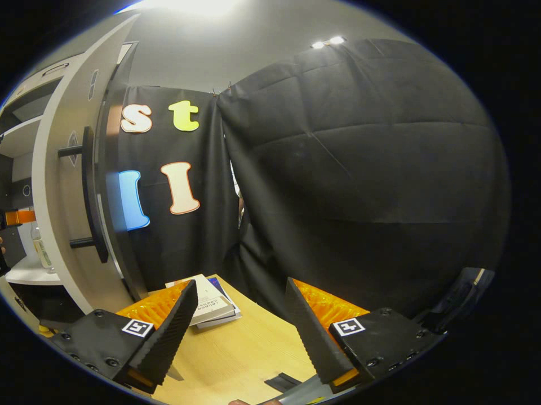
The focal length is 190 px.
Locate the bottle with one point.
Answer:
(41, 247)

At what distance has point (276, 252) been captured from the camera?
0.845 metres

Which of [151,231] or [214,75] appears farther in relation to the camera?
[214,75]

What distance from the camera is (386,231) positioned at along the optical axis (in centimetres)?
52.1

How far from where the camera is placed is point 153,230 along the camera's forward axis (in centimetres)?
71.8

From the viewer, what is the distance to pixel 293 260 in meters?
0.784

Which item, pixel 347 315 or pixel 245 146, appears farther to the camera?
pixel 245 146

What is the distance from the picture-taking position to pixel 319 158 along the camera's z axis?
648mm

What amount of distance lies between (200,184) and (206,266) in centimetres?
54.1

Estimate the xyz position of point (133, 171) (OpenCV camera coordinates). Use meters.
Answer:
(-0.614, -0.168, 0.629)

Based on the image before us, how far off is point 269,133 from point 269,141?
43mm

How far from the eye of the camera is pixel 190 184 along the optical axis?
2.919 feet

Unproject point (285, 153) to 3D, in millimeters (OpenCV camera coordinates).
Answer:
(71, -236, 742)

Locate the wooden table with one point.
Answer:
(240, 354)

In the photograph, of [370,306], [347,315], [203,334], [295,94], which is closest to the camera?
[347,315]

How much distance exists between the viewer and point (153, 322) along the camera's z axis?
6.1cm

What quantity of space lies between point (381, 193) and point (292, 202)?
0.387m

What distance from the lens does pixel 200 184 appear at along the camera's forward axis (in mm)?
938

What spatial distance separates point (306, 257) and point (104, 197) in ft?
2.482
